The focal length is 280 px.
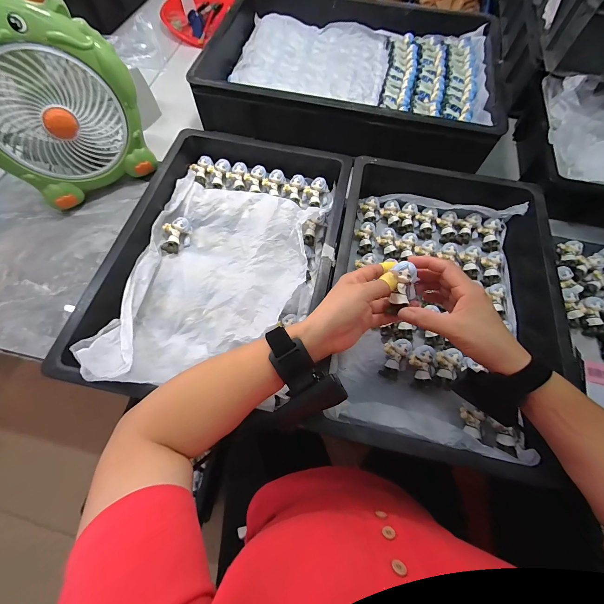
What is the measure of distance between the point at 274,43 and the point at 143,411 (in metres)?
0.810

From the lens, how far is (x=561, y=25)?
19.72 inches

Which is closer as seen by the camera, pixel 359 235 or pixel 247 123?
pixel 359 235

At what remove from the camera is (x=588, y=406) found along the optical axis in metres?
0.264

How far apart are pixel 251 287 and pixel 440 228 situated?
14.27 inches

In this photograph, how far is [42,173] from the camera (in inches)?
17.94

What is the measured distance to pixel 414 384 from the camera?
1.331 ft

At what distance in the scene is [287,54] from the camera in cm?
64.6

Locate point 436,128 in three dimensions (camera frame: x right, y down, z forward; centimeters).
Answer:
(23.4, -30.1, 48.9)

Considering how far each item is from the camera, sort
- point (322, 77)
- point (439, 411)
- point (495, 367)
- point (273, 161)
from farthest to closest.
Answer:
1. point (322, 77)
2. point (273, 161)
3. point (439, 411)
4. point (495, 367)

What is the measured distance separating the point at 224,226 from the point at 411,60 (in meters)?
0.559

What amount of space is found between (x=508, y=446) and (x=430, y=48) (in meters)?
0.786

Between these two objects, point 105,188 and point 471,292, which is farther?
point 105,188

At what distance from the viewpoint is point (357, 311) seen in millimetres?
284

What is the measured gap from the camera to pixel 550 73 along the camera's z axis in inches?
20.07

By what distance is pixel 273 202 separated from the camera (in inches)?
18.48

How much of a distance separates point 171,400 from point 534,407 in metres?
0.350

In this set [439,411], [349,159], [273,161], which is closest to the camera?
[439,411]

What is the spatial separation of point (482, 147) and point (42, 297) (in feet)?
2.566

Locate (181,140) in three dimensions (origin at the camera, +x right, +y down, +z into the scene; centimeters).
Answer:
(-20.7, -27.8, 48.3)

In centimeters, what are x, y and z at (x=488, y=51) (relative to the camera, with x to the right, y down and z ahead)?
(38.0, -51.1, 57.4)

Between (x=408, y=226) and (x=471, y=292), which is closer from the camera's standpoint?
(x=471, y=292)

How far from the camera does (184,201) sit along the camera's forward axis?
0.471 metres
